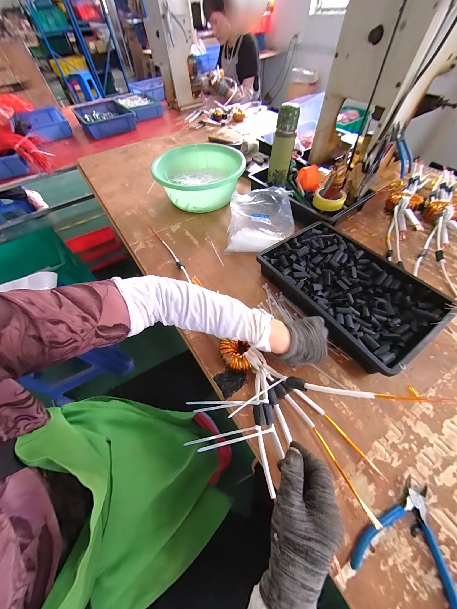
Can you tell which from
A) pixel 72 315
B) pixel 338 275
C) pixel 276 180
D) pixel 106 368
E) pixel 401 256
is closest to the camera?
pixel 72 315

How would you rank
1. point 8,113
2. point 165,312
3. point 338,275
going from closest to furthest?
point 165,312, point 338,275, point 8,113

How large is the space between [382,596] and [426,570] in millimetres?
68

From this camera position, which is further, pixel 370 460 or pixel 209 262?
pixel 209 262

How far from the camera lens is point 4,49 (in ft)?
3.888

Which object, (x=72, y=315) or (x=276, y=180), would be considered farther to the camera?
(x=276, y=180)

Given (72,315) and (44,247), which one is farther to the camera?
(44,247)

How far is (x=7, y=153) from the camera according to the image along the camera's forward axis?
882 millimetres

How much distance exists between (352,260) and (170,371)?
56.7cm

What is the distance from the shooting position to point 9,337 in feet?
0.561

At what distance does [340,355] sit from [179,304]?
34.9cm

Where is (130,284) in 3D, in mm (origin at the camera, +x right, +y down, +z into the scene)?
(-135, -27, 277)

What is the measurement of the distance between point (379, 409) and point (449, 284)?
409 millimetres

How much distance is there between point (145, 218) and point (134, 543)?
81.5 centimetres

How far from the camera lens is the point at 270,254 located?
526mm

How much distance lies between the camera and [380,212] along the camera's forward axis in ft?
2.277

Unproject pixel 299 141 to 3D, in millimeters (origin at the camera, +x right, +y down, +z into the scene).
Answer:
(336, -771, 944)

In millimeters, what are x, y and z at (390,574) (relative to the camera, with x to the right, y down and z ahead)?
(210, 350, 260)

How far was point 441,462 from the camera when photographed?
0.320 m

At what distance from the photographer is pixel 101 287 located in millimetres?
247

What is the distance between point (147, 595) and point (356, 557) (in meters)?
0.346

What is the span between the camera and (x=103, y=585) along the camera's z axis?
0.296 meters

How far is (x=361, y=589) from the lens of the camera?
0.833ft
